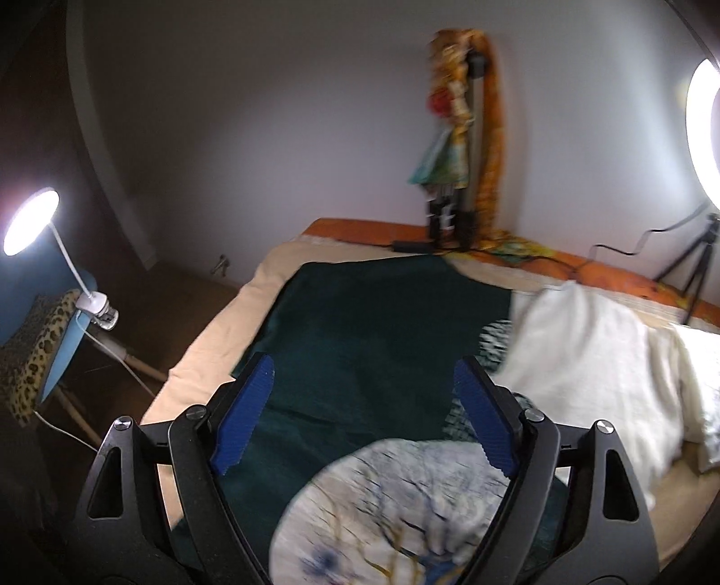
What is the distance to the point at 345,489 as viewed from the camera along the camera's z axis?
19.6 cm

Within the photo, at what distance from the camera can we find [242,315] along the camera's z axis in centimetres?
36.5

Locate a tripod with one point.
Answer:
(702, 122)

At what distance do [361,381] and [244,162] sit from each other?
53.7 cm

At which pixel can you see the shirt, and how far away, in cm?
(374, 333), 31.8 cm

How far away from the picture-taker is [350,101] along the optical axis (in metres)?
0.372

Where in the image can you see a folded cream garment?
[702, 383]

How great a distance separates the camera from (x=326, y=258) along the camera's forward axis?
1.459ft

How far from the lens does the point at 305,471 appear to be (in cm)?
21.0

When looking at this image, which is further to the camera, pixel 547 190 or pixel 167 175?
pixel 167 175

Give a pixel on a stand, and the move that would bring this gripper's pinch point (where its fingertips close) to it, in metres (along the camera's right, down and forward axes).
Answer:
[478,150], offset (0.149, -0.217, 0.171)

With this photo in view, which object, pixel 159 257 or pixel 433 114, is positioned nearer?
pixel 433 114

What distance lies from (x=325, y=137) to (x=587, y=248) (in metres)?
0.493

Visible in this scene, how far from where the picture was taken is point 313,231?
0.539 meters

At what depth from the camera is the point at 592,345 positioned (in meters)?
0.256

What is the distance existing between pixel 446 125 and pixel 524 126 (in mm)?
133

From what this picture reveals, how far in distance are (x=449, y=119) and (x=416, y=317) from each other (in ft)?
0.797

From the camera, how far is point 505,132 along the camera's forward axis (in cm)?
30.9

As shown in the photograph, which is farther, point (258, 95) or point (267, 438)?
point (258, 95)

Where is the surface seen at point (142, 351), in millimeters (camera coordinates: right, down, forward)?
(-807, 224, 768)

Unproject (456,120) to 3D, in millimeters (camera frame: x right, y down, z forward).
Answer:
(110, -197, 261)
